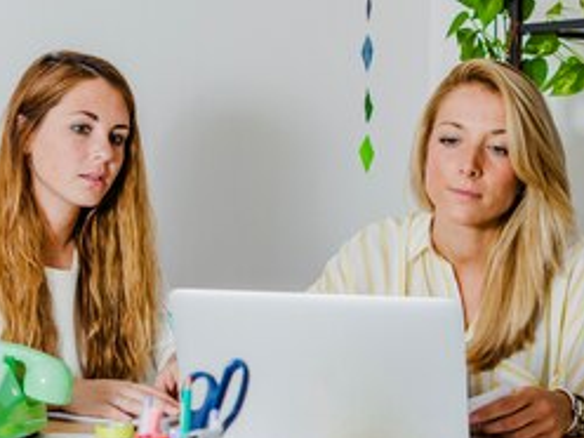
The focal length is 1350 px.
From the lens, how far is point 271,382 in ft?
4.71

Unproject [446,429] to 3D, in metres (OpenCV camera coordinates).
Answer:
(0.16, 0.22, 1.41)

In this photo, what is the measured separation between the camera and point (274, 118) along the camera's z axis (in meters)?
3.11

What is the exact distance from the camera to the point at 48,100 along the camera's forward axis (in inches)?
90.8

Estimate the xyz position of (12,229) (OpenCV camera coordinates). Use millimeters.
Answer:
(-462, 18, 2225)

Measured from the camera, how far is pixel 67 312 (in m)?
2.25

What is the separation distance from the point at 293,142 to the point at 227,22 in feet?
1.05

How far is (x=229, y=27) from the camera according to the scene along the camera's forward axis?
3030 millimetres

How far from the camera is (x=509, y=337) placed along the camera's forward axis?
6.65 feet

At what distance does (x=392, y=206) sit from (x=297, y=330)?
1962mm

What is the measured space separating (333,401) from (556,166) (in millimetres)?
824

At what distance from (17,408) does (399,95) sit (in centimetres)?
193

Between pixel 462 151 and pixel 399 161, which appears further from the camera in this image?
pixel 399 161

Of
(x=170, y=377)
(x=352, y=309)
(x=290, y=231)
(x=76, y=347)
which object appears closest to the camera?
(x=352, y=309)

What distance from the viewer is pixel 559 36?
2.92 meters

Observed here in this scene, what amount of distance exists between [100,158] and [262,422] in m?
0.93

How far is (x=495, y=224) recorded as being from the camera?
2163mm

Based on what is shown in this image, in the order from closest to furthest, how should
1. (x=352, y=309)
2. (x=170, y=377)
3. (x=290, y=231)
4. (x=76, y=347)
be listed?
(x=352, y=309), (x=170, y=377), (x=76, y=347), (x=290, y=231)

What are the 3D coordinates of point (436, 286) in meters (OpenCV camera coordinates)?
(0.23, 0.11, 2.15)

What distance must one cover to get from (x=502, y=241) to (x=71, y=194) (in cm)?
72

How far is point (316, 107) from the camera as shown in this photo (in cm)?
319

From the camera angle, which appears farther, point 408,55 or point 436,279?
point 408,55
